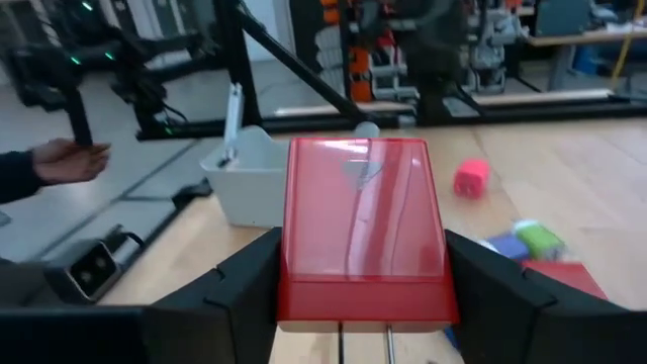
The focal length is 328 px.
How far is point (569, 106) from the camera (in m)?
0.58
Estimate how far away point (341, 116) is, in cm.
65.6
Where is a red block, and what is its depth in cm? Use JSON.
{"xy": [364, 216], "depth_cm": 9.2}
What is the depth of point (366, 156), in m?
0.10
